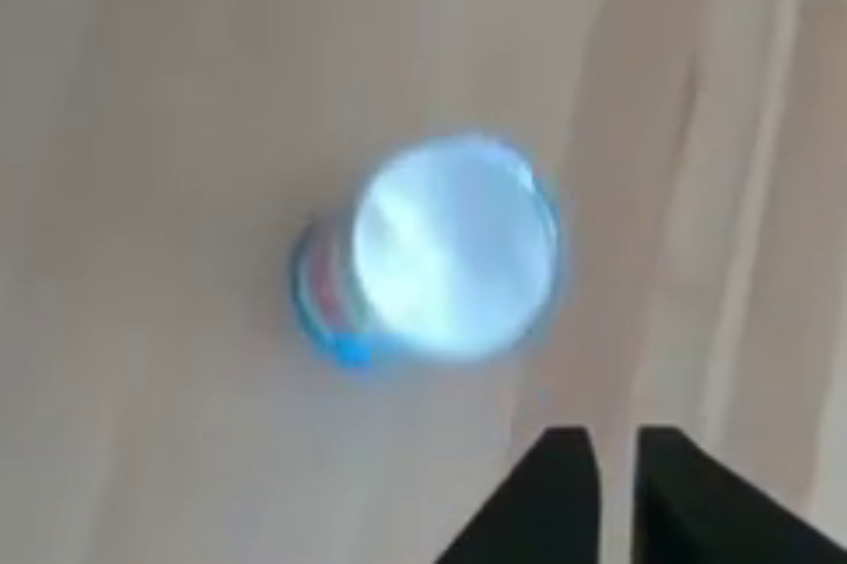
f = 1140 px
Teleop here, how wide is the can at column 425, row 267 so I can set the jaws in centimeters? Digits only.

6.4

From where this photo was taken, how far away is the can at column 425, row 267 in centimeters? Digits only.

33.7

